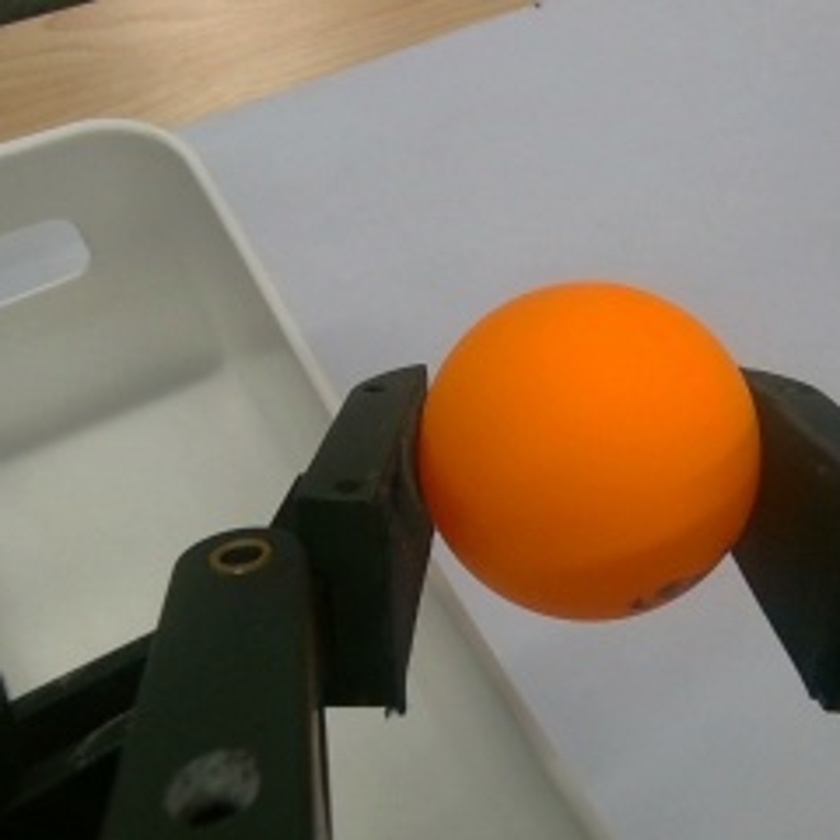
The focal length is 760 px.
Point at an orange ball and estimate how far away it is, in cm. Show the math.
Location: (589, 421)
Edge pixels: (469, 331), (709, 571)
Apparent span = √((709 - 469)² + (571 - 331)²) = 339 px
Real span ≈ 4.1 cm
Distance = focal length · real span / apparent span = 760 · 4.1 / 339 = 9.2 cm
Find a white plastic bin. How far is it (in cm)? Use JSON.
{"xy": [43, 400], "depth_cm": 21.9}
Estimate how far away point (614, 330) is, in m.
0.091
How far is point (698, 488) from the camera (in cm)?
8.6
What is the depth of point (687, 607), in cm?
24.2
